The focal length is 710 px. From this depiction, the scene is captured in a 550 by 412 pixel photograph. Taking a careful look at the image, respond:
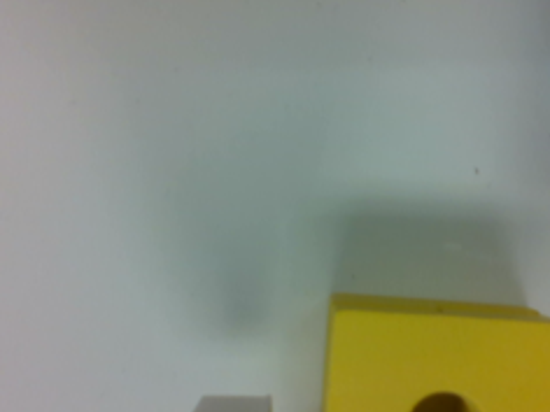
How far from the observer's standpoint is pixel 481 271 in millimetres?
178

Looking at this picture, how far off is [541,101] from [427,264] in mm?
50

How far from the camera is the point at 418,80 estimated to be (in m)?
0.180

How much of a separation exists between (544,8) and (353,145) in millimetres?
59

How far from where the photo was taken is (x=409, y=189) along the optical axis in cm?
17.9

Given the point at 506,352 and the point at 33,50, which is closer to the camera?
the point at 506,352

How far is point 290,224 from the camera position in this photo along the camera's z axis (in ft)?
0.590

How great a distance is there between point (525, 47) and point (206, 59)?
0.080 meters

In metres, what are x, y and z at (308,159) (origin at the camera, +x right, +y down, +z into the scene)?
(0.009, -0.012, 0.180)

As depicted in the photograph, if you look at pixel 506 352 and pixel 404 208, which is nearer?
pixel 506 352

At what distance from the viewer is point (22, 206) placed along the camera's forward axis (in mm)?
182

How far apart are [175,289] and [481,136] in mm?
86

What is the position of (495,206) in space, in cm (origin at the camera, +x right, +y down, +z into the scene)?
(5.6, 0.0, 17.8)

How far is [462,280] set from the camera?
178 millimetres

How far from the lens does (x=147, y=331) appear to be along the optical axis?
18.0 centimetres

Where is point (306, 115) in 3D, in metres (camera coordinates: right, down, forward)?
(0.008, -0.023, 0.181)

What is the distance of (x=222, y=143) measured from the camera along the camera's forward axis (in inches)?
7.13

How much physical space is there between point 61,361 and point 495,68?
5.16 inches

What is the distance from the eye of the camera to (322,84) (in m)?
0.181

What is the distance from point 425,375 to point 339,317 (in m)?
0.022
